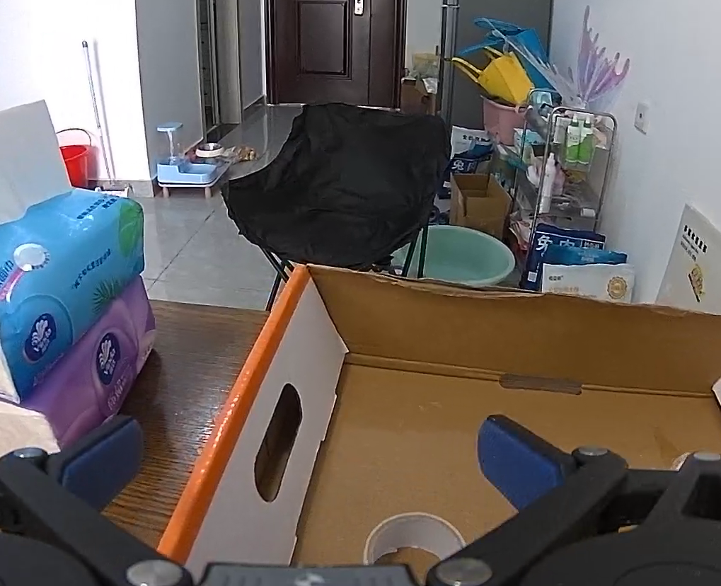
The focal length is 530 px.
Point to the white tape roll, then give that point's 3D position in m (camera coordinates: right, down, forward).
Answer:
(414, 537), at (0.026, 0.112, 0.225)

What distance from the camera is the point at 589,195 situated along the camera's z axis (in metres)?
1.77

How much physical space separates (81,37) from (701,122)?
8.402 ft

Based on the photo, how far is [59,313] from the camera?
22.6 centimetres

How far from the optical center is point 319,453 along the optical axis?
28.2 cm

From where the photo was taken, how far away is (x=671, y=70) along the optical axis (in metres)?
1.23

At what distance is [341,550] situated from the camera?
0.752ft

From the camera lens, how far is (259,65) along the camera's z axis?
13.546ft

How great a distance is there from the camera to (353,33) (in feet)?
13.32

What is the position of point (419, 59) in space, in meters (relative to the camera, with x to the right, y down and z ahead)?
(0.505, -1.868, 3.950)

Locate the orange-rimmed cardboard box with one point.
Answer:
(244,385)

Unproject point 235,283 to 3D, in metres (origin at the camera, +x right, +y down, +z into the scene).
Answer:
(-0.459, -0.035, 1.922)

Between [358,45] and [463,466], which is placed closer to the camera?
[463,466]

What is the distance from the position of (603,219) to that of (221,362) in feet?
5.71

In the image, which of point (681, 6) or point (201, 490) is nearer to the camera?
point (201, 490)

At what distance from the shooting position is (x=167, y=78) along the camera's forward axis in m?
2.56

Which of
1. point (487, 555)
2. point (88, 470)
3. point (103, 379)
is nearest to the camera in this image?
point (487, 555)

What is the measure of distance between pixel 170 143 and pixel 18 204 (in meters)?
2.51

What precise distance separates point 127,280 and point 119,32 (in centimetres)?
239.2
